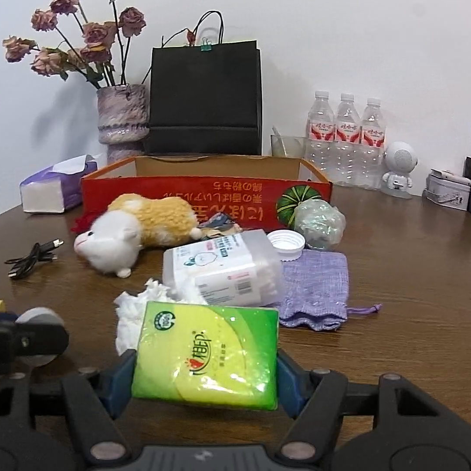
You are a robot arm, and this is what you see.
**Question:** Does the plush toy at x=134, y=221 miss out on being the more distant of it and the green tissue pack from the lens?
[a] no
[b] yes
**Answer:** a

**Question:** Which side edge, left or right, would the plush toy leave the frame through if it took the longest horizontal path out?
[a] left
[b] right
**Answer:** b

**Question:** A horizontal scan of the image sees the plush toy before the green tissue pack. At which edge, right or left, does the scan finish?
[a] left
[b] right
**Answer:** b

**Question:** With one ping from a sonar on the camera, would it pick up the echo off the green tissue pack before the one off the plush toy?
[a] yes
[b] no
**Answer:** a

